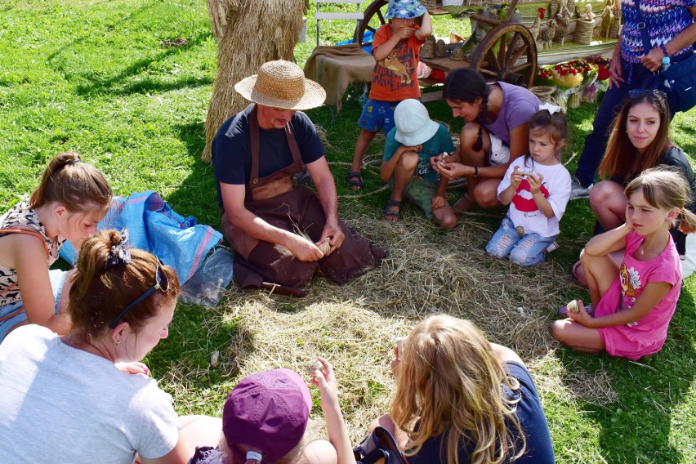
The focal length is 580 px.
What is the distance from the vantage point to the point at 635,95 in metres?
3.84

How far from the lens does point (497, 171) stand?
4.48 metres

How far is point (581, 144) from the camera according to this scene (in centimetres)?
611

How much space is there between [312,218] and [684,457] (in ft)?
8.45

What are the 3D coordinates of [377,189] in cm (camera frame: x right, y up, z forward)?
(25, 37, 510)

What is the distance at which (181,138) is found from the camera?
561 cm

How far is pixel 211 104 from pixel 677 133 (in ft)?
16.9

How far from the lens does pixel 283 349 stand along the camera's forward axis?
3.34 metres

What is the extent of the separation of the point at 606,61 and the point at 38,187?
7.22m

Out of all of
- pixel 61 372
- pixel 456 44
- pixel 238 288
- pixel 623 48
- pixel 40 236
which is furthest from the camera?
pixel 456 44

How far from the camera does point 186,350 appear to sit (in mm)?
3275

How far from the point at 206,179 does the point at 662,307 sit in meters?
3.54

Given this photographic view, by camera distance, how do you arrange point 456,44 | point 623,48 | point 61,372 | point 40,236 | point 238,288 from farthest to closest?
point 456,44
point 623,48
point 238,288
point 40,236
point 61,372

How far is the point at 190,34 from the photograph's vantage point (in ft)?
28.2

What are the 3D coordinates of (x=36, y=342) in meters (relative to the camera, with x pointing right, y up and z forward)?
(-0.99, -0.35, 1.85)

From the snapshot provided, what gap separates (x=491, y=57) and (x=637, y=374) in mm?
4021

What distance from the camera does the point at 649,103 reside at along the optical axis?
366 centimetres

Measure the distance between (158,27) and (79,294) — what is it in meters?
7.75

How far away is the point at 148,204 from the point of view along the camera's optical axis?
156 inches

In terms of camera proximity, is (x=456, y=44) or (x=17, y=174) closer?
(x=17, y=174)

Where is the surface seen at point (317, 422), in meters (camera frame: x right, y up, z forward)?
(-0.14, -0.89, 2.73)

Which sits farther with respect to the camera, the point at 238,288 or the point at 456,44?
the point at 456,44

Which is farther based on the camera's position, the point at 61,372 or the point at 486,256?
the point at 486,256
